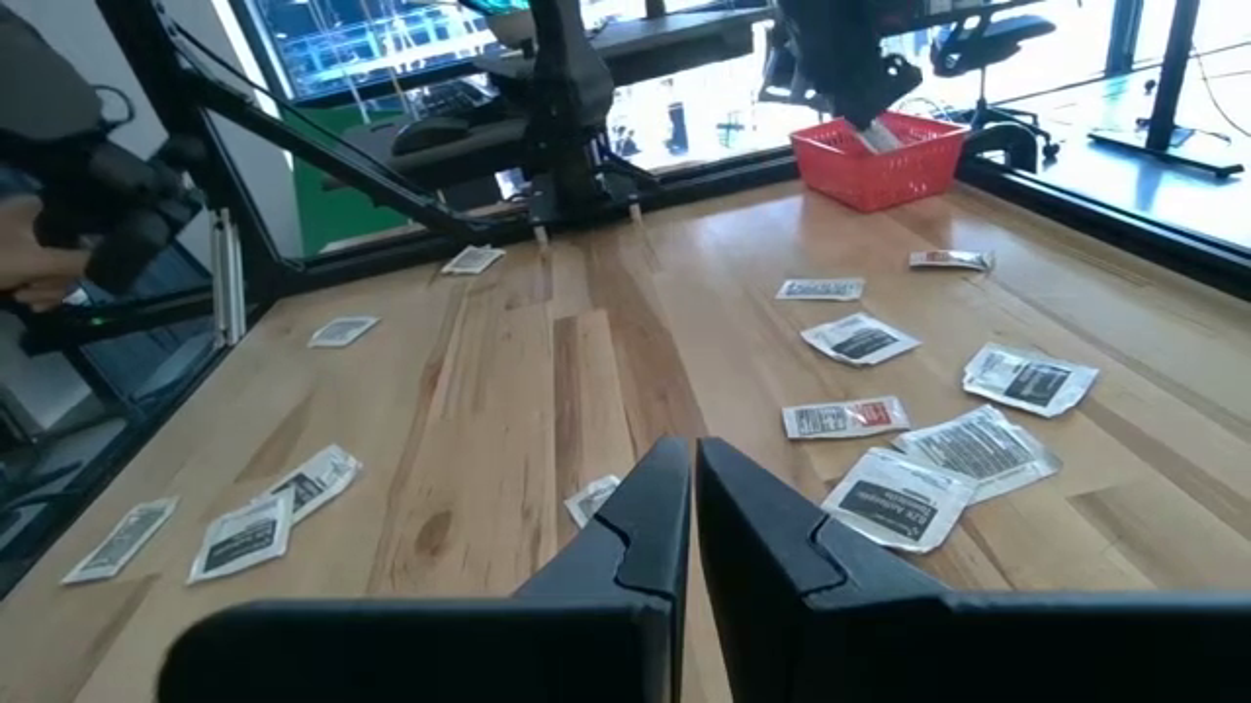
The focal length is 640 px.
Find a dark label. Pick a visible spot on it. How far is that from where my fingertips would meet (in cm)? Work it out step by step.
Where the fingertips would meet: pixel (700, 461), depth ~ 10.9 cm
Dark label: pixel (880, 504), depth ~ 28.3 cm
Forward = object depth - fingertip depth = 28.3 - 10.9 = 17.4 cm
Right of the fingertips ~ 9.7 cm
Down from the fingertips ~ 4.9 cm
Distance = sqrt(forward**2 + right**2 + down**2) = sqrt(17.4**2 + 9.7**2 + 4.9**2) = 20.5 cm
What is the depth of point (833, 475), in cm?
30.7
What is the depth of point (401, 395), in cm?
46.0
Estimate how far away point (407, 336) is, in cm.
54.7
